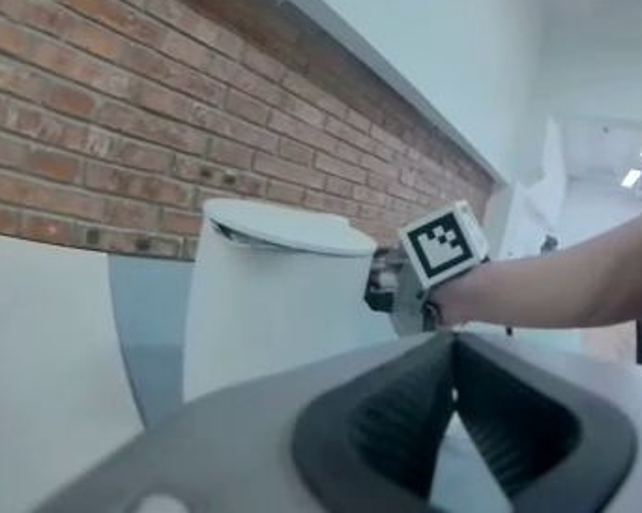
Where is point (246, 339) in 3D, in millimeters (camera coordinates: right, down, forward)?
(-48, 52, 191)

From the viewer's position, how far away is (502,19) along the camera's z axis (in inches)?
38.96

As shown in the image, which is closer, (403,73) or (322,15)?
(322,15)

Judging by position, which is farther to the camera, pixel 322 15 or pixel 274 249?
pixel 322 15

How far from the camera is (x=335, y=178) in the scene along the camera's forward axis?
907mm

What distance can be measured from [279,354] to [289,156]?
26.75 inches

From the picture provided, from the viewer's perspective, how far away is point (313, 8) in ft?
1.825

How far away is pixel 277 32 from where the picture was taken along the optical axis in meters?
0.618

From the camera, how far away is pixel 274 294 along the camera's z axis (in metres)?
0.180

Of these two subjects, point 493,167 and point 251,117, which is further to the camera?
point 493,167

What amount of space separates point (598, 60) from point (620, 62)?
0.636 ft

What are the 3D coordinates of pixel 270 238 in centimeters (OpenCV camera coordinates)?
(-2.8, -1.0, 16.8)

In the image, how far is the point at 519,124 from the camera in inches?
61.02

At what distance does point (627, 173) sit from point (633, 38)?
4.155 m

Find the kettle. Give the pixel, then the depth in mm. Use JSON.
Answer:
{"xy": [272, 300], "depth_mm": 181}

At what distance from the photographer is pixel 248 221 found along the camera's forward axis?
175 mm

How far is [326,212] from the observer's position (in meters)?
0.927

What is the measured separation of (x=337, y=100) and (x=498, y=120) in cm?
115.9
